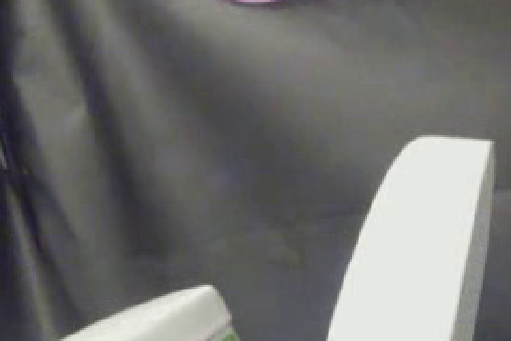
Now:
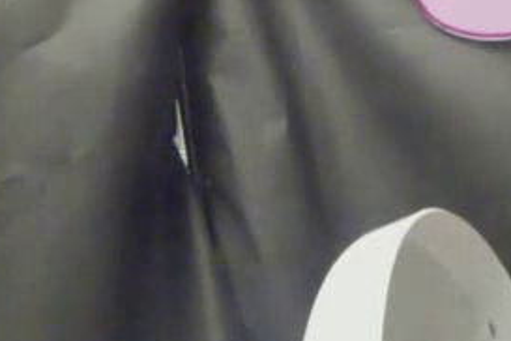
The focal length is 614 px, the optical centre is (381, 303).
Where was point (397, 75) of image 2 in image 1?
[184, 47]
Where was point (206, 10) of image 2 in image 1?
[7, 12]
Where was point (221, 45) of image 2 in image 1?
[22, 44]
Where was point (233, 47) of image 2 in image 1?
[32, 44]
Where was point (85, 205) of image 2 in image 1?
out of view
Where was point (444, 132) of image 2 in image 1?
[231, 94]
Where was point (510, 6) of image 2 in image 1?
out of view
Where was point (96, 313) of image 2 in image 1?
out of view
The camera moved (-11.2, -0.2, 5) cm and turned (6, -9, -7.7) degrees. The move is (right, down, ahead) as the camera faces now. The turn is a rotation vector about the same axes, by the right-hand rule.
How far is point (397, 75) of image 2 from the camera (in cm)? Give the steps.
In image 1: (184, 47)
Lens distortion: too large to triangulate
Estimated depth ≈ 72.5 cm
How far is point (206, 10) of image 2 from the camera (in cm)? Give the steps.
In image 1: (7, 12)
Lens distortion: too large to triangulate
Estimated depth ≈ 68.5 cm
